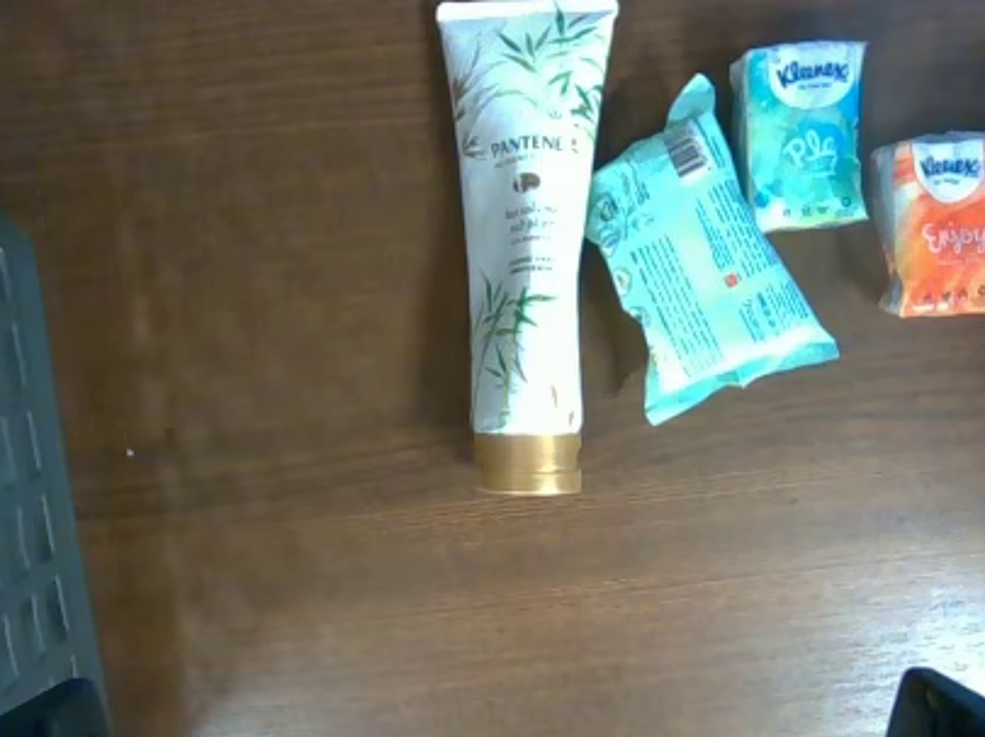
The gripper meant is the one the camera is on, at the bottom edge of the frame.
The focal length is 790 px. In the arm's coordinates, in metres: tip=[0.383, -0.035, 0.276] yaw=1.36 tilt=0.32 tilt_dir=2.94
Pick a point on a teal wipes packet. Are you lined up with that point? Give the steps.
Teal wipes packet: pixel (701, 278)
Going straight down, the gripper lands at: (505, 446)
Gap right in the picture: about 0.081 m
Gap up in the picture: about 0.071 m
Picture right, in the arm's axes = (cos(yaw), sin(yaw)) = (cos(1.36), sin(1.36)) = (0.209, 0.978)
Picture up, in the arm's axes = (-sin(yaw), cos(yaw)) = (-0.978, 0.209)
Move = gap right * picture right + gap up * picture up = 0.081 * (0.209, 0.978) + 0.071 * (-0.978, 0.209) = (-0.053, 0.094) m
New position = tip + move = (0.383, -0.035) + (-0.053, 0.094) = (0.330, 0.059) m
Distance to move = sqrt((-0.053)^2 + 0.094^2) = 0.108 m
Lined up (within 0.02 m)? 0.108 >= 0.02, so no
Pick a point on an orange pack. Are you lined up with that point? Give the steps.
Orange pack: pixel (944, 193)
Going straight down, the gripper lands at: (505, 446)
Gap right in the picture: about 0.185 m
Gap up in the picture: about 0.108 m
Picture right, in the arm's axes = (cos(yaw), sin(yaw)) = (cos(1.36), sin(1.36)) = (0.209, 0.978)
Picture up, in the arm's axes = (-sin(yaw), cos(yaw)) = (-0.978, 0.209)
Move = gap right * picture right + gap up * picture up = 0.185 * (0.209, 0.978) + 0.108 * (-0.978, 0.209) = (-0.067, 0.204) m
New position = tip + move = (0.383, -0.035) + (-0.067, 0.204) = (0.316, 0.169) m
Distance to move = sqrt((-0.067)^2 + 0.204^2) = 0.215 m
Lined up (within 0.02 m)? 0.215 >= 0.02, so no
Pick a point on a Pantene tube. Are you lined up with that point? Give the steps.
Pantene tube: pixel (528, 47)
Going straight down, the gripper lands at: (505, 446)
Gap right in the picture: about 0.008 m
Gap up in the picture: about 0.165 m
Picture right, in the arm's axes = (cos(yaw), sin(yaw)) = (cos(1.36), sin(1.36)) = (0.209, 0.978)
Picture up, in the arm's axes = (-sin(yaw), cos(yaw)) = (-0.978, 0.209)
Move = gap right * picture right + gap up * picture up = 0.008 * (0.209, 0.978) + 0.165 * (-0.978, 0.209) = (-0.160, 0.042) m
New position = tip + move = (0.383, -0.035) + (-0.160, 0.042) = (0.223, 0.007) m
Distance to move = sqrt((-0.160)^2 + 0.042^2) = 0.165 m
Lined up (within 0.02 m)? 0.165 >= 0.02, so no
